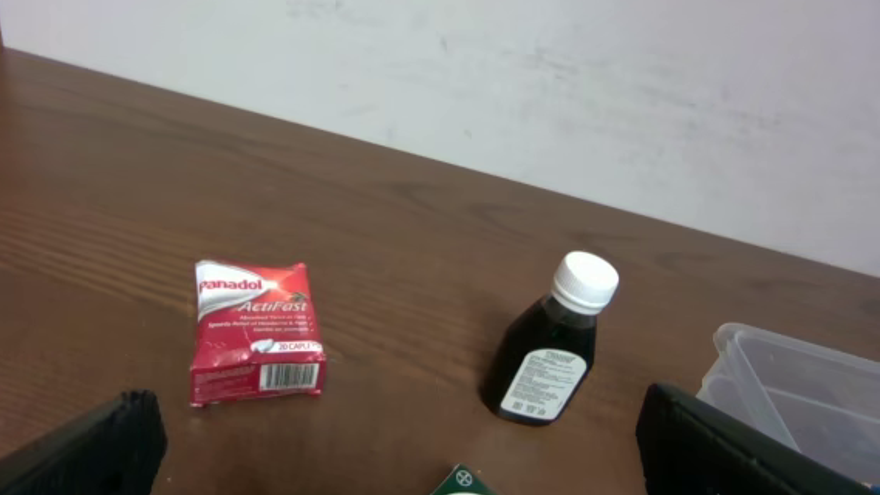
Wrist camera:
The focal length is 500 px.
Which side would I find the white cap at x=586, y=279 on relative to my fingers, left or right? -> right
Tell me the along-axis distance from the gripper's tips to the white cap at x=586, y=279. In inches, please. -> Roughly 5.8in.
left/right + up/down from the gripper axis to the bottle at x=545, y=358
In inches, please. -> Right 3.4in; down 4.4in.
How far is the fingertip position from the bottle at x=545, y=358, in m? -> About 0.204m.
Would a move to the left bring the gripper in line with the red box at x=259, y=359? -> Yes
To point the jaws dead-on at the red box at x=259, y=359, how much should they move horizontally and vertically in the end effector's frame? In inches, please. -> Left 2.7in; down 4.1in.
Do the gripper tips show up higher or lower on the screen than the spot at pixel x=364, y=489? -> Higher.
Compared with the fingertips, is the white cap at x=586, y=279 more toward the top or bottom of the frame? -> Top.
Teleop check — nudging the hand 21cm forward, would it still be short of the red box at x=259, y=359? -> No
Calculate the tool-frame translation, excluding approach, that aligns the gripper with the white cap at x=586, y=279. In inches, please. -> Right 4.0in; down 2.4in.
